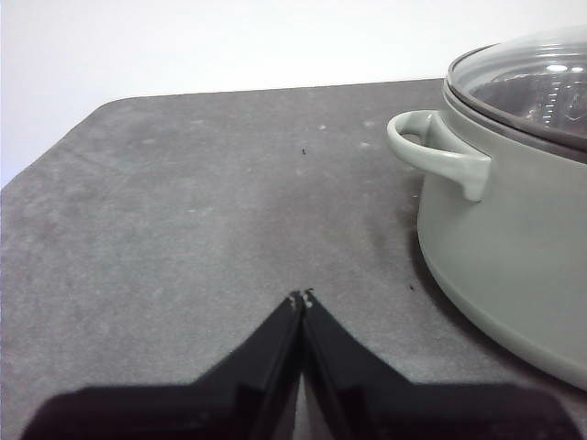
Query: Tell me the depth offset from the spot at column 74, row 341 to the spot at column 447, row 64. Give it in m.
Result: ~0.464 m.
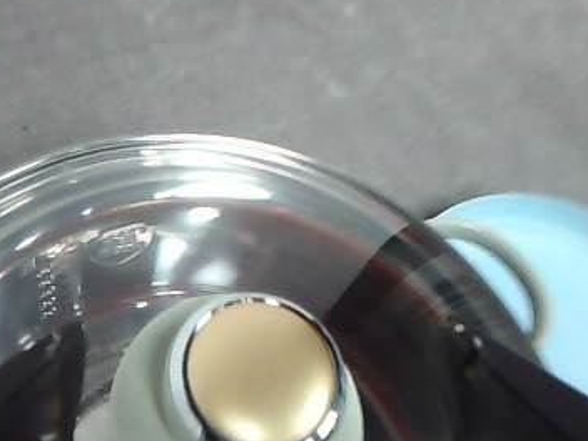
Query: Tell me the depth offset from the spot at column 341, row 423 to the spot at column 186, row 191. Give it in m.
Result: ~0.083 m.
